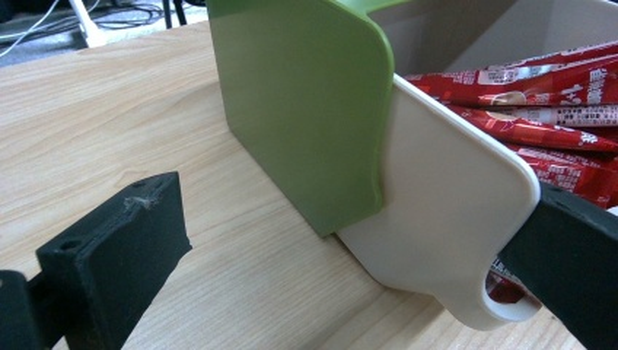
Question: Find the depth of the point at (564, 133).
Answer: 10.5 cm.

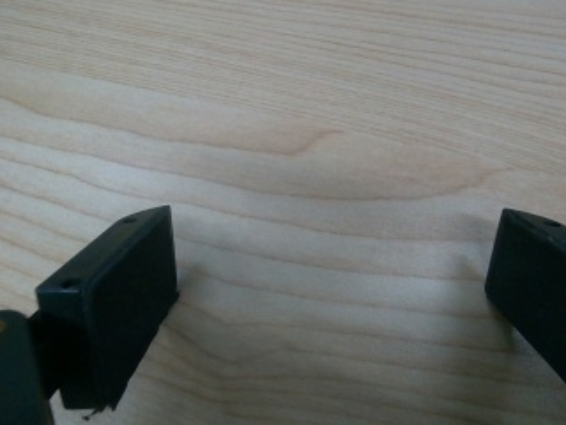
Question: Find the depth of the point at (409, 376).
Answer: 9.1 cm.

